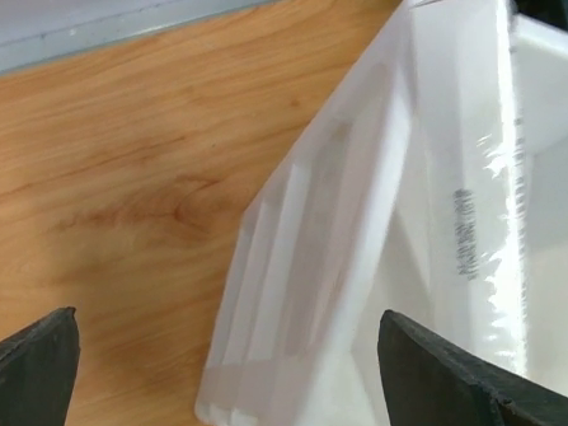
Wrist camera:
Operator: To keep away from the white organizer at (344, 300), should the gripper head left or head right?
1: left
2: right
Robot: 1
Operator: Looking at the picture, is the white organizer at (344, 300) down or up from the wrapped packet at (459, 173)? Just say which.
1: up
2: down
Robot: 2
Operator: Which way along the left-right axis of the frame is the hand from the wrapped packet at (459, 173)?
1: right
2: left
Robot: 2
